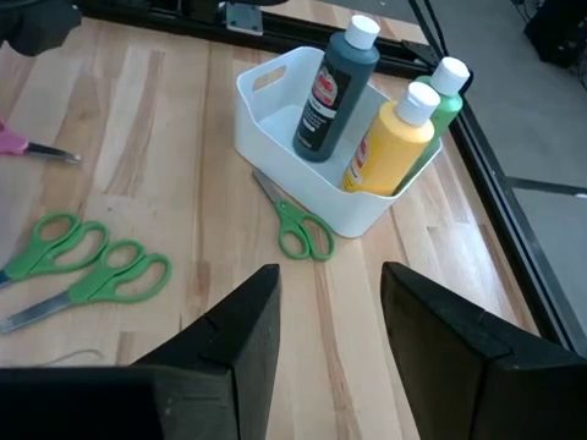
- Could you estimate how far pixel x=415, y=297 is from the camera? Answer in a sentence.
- I'd say 88 millimeters.
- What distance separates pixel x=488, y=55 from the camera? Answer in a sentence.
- Pixel x=488, y=55 sits about 2848 millimeters away.
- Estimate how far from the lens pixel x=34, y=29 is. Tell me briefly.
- 291 millimeters or so.
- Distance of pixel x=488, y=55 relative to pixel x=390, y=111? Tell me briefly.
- roughly 3062 millimeters
